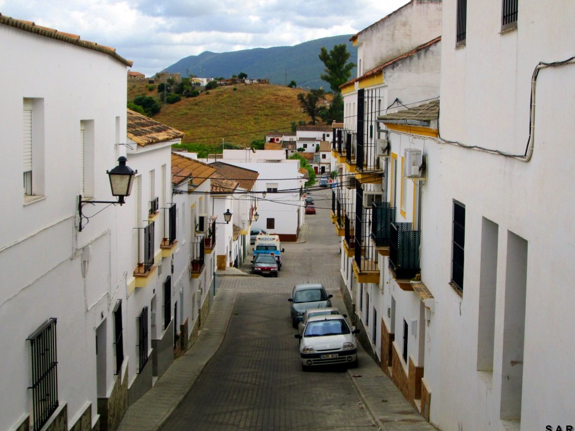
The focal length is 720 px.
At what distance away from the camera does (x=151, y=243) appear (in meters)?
15.4

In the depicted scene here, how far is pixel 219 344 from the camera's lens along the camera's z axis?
24.1m

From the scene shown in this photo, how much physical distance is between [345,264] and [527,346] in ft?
81.5

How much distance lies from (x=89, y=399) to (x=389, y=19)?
1803 centimetres

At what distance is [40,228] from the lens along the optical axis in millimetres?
7915

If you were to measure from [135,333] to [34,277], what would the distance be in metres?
7.14

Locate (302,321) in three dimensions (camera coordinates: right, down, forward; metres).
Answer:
(0.50, 3.67, 24.78)

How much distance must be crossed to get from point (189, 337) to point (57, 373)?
48.8 ft

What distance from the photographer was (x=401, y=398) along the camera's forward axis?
15.1 metres

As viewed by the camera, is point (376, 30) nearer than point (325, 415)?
No

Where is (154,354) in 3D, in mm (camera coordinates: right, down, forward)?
(-3165, 3306, 17045)

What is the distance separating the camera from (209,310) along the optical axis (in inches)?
1176

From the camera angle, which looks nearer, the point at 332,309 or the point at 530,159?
the point at 530,159

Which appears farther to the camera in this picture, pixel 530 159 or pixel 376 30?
pixel 376 30

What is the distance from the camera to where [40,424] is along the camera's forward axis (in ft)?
26.2

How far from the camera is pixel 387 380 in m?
17.2

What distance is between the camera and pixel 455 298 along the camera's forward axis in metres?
10.6

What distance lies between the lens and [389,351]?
58.7 ft

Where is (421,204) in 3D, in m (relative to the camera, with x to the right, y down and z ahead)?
(2.60, -0.21, 13.93)

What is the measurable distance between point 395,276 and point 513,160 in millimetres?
6933

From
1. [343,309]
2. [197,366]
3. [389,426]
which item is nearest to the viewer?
[389,426]

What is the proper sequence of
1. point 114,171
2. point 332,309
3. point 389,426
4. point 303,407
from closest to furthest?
point 114,171
point 389,426
point 303,407
point 332,309

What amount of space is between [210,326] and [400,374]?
12646 millimetres
